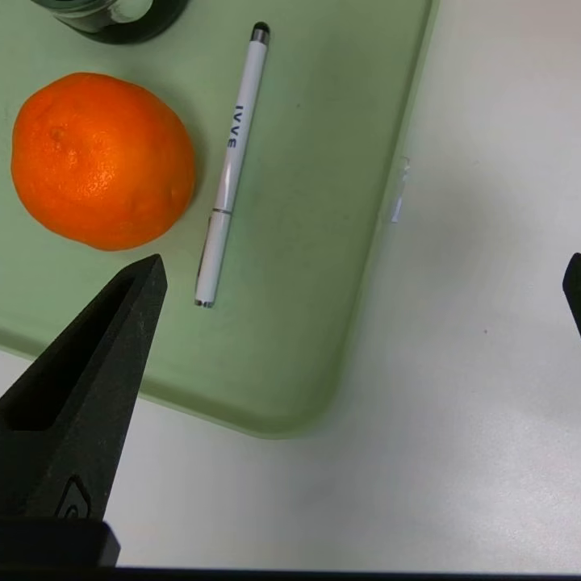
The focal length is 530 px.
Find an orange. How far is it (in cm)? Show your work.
Location: (104, 156)
Opposite edges: (74, 240), (129, 83)
Size in pixels = √((129 - 74)² + (240 - 83)²) = 166 px
Physical size ≈ 6.7 cm
Depth = focal length · physical size / size in pixels = 530 · 6.7 / 166 = 21.4 cm
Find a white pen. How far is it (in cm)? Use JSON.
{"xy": [207, 277], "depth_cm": 25.4}
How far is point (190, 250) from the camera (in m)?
0.263
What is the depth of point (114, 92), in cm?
20.4
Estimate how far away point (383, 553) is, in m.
0.243
